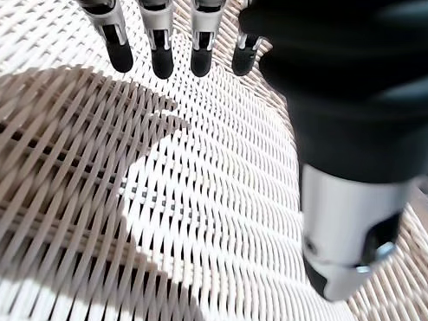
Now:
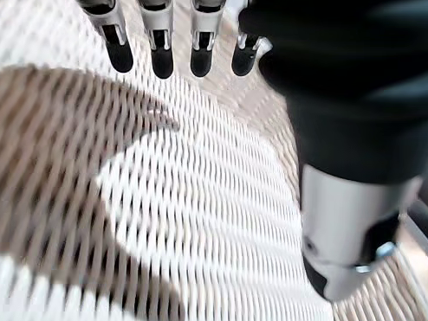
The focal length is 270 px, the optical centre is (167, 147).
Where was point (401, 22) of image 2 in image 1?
on the gripper
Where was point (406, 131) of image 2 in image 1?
on the gripper
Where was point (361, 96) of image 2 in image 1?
on the gripper
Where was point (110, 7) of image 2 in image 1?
on the gripper
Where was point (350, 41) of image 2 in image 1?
on the gripper
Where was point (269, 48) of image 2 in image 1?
on the gripper
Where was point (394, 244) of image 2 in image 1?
on the gripper
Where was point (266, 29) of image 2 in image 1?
on the gripper
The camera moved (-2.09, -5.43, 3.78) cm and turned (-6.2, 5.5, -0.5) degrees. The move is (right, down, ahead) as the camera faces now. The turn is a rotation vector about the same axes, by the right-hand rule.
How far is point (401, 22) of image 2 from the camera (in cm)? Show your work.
In image 1: it moves with the camera, so can't triangulate
Estimated depth: about 4.2 cm
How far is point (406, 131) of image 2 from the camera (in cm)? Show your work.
In image 1: it moves with the camera, so can't triangulate
Estimated depth: about 4.9 cm
